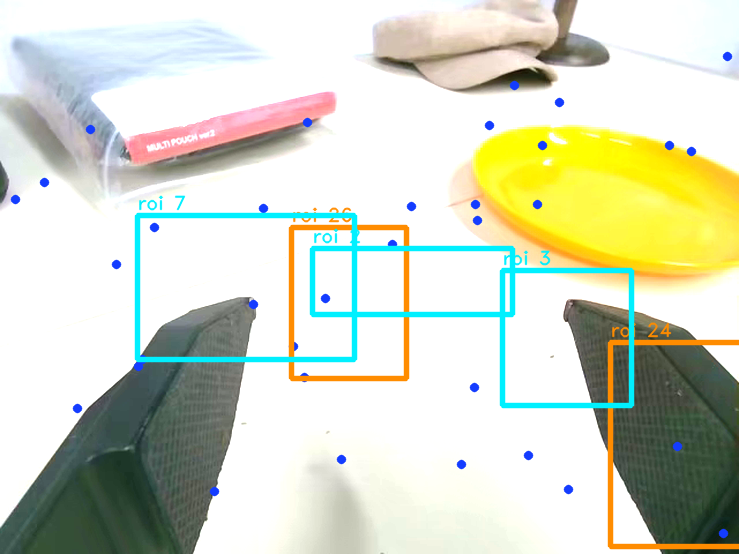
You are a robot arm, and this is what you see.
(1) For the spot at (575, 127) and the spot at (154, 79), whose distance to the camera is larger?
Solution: For the spot at (575, 127) versus the spot at (154, 79), the deeper object is the spot at (575, 127).
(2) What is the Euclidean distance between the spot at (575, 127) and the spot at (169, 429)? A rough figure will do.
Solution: The real-world distance between the spot at (575, 127) and the spot at (169, 429) is approximately 16 inches.
